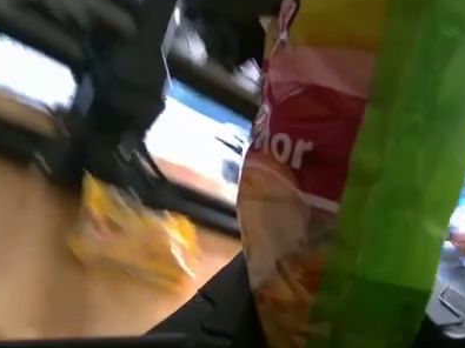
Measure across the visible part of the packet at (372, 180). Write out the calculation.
Physical span ≈ 3.7 cm
Opposite edges: (253, 137), (454, 210)
Apparent span = √((454 - 253)² + (210 - 137)²) = 214 px
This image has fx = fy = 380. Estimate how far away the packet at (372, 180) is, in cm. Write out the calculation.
Distance from the camera = focal length × physical span / apparent span = 380 × 3.7 / 214 = 6.6 cm
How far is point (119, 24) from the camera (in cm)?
42.2
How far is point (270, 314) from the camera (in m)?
0.072
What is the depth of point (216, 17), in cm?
21.5
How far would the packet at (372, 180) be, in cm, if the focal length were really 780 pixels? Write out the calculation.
Distance from the camera = focal length × physical span / apparent span = 780 × 3.7 / 214 = 13.5 cm
